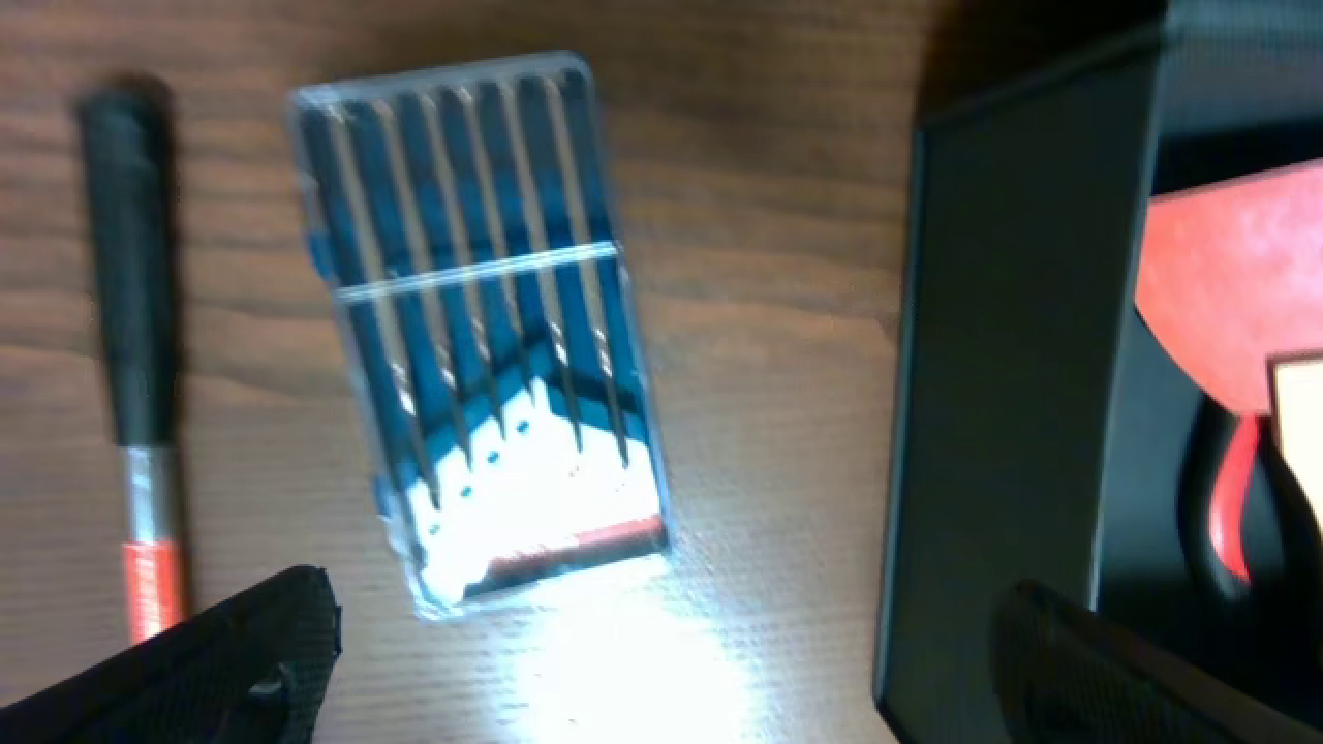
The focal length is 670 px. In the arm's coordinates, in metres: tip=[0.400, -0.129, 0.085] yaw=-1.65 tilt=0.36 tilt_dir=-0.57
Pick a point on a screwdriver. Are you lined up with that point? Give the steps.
Screwdriver: pixel (120, 110)
Spot straight below the gripper: (605, 453)
Offset right in the picture ≈ -0.109 m
Offset up in the picture ≈ 0.085 m
Picture right, in the arm's axes = (cos(yaw), sin(yaw)) = (cos(-1.65), sin(-1.65)) = (-0.079, -0.997)
Picture up, in the arm's axes = (-sin(yaw), cos(yaw)) = (0.997, -0.079)
Move = offset right · picture right + offset up · picture up = -0.109 · (-0.079, -0.997) + 0.085 · (0.997, -0.079) = (0.093, 0.102) m
New position = tip + move = (0.400, -0.129) + (0.093, 0.102) = (0.493, -0.027) m
Length of the move = √(0.093² + 0.102²) = 0.138 m
Lined up (within 0.02 m)? 0.138 ≥ 0.02, so no
